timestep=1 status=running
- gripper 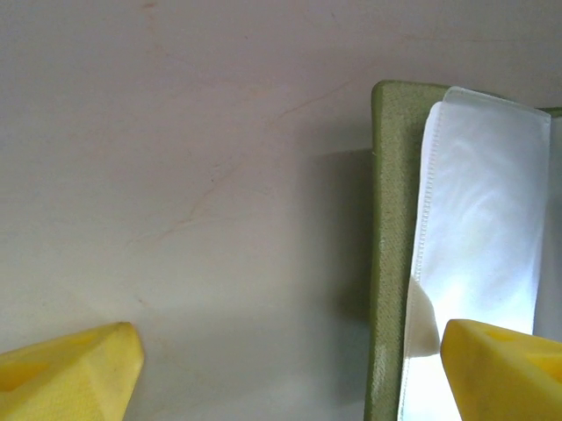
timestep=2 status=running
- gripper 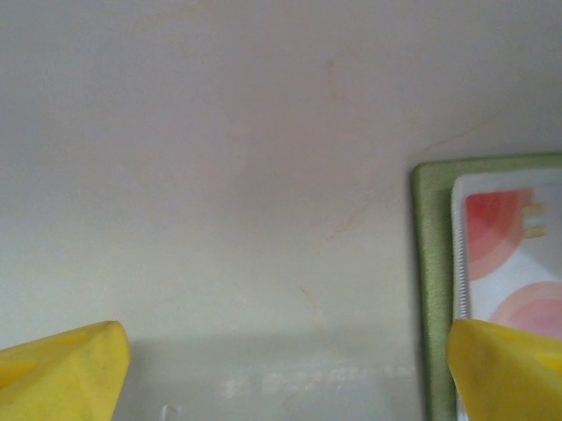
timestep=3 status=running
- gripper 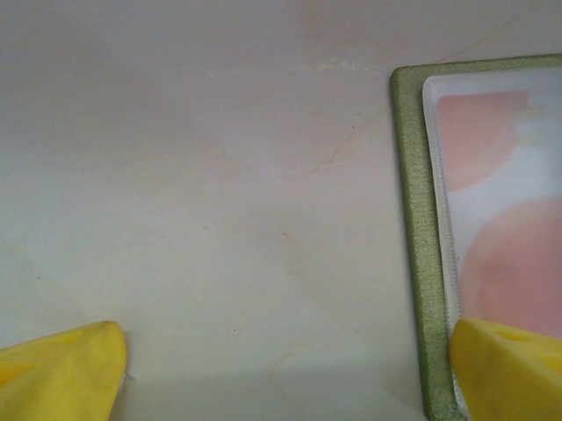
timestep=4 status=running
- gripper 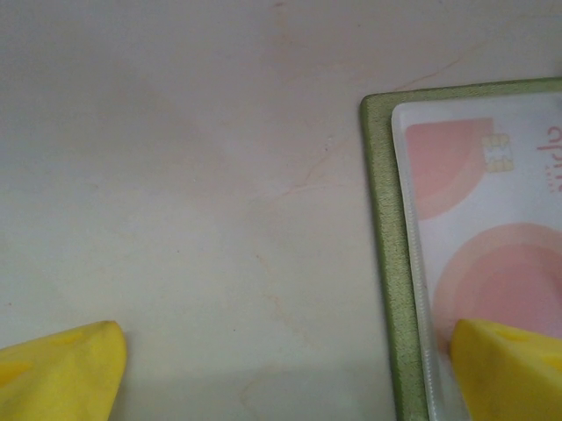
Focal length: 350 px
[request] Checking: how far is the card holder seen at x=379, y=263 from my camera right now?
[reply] 10.3cm
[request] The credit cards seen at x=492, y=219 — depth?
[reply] 10.5cm
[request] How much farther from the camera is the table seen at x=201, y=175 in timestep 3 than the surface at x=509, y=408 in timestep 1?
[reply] 3.7cm
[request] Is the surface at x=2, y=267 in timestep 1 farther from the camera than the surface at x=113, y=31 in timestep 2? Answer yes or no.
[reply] No
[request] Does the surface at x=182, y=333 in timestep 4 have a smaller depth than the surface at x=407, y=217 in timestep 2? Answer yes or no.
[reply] Yes
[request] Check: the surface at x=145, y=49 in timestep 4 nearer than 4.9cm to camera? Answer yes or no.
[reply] No
